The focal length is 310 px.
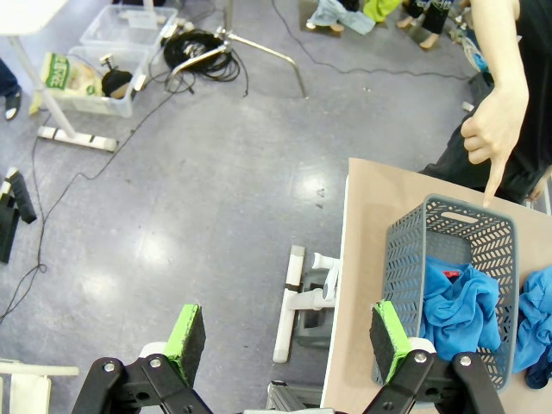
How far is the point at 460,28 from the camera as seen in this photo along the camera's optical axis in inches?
89.15

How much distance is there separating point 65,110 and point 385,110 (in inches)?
72.40

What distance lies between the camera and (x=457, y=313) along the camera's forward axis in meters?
0.38

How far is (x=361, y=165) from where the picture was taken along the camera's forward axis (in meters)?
0.55

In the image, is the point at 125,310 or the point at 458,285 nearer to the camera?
the point at 458,285

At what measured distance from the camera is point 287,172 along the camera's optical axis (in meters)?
1.48

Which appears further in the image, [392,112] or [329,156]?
[392,112]

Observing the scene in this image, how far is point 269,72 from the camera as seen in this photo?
165.8cm

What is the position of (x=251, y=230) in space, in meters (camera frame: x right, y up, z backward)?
(-0.112, -0.105, -1.363)

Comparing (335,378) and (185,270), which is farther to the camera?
(185,270)

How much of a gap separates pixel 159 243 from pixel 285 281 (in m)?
0.57

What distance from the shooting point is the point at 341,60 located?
5.860ft

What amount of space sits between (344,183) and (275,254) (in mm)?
495

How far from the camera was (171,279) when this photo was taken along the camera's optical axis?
124.5 cm

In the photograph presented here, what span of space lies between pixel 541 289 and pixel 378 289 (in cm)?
39.7

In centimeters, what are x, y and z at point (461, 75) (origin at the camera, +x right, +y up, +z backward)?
(143.9, 102.6, -200.6)

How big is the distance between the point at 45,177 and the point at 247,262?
1.12m

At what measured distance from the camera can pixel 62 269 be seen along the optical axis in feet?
3.82

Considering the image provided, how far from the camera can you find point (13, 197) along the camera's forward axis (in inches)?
46.17

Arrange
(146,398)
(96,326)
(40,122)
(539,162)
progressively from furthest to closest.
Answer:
(40,122) → (96,326) → (539,162) → (146,398)

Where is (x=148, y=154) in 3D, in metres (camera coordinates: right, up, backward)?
(-0.610, 0.247, -1.396)

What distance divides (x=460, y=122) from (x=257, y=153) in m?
1.41

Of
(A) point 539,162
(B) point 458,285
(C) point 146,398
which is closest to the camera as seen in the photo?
(C) point 146,398
